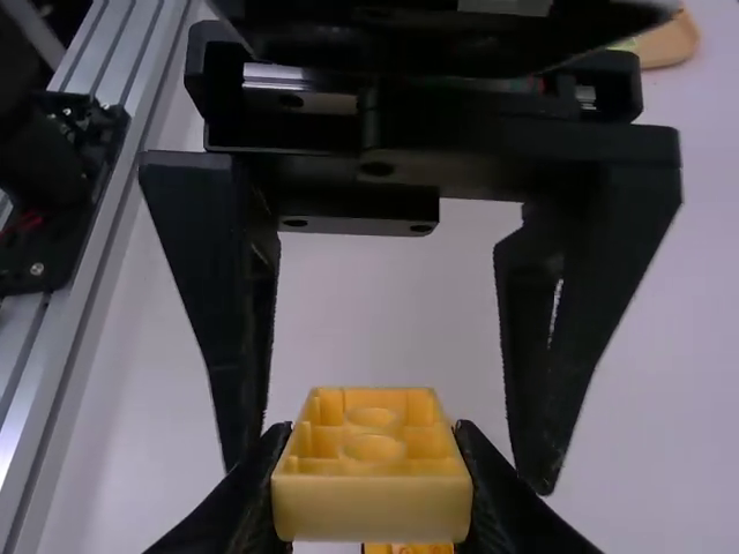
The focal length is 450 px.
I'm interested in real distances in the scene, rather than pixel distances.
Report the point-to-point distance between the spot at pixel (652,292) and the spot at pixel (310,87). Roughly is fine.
around 11 inches
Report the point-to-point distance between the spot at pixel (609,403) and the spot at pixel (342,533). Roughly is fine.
around 10 inches
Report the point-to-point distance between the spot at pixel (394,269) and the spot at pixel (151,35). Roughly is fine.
around 16 inches
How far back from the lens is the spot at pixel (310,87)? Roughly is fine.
around 4 inches
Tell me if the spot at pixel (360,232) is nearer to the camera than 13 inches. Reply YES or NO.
YES
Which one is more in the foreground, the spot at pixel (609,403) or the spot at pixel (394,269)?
the spot at pixel (609,403)
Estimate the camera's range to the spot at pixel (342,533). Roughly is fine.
around 3 inches
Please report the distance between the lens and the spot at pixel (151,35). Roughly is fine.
around 20 inches
